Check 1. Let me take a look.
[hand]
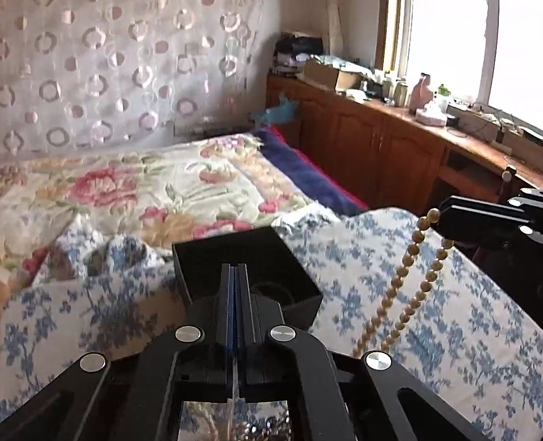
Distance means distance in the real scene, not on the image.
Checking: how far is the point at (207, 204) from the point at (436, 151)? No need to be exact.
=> 105 cm
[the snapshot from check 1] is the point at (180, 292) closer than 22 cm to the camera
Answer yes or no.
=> no
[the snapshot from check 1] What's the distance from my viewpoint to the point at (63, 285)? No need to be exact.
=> 32 cm
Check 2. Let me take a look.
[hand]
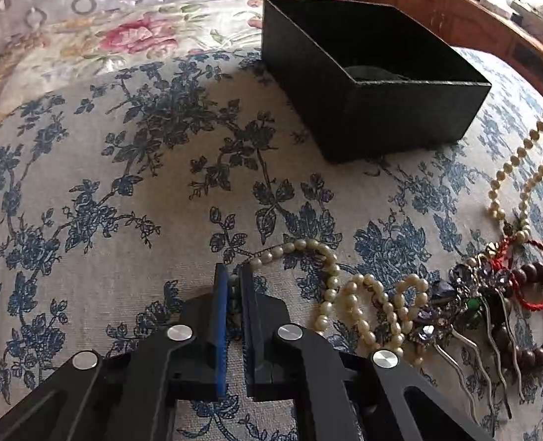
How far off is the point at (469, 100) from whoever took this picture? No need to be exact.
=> 16 cm
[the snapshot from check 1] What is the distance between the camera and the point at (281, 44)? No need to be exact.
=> 203 cm
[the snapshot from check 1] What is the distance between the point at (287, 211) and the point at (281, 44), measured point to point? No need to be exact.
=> 165 cm
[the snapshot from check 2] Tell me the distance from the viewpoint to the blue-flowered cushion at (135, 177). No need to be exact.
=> 15 cm
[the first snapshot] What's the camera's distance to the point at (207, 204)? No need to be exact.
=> 101 cm
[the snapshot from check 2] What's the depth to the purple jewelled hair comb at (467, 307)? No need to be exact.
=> 12 cm
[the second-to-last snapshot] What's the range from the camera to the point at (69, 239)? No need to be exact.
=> 72 cm
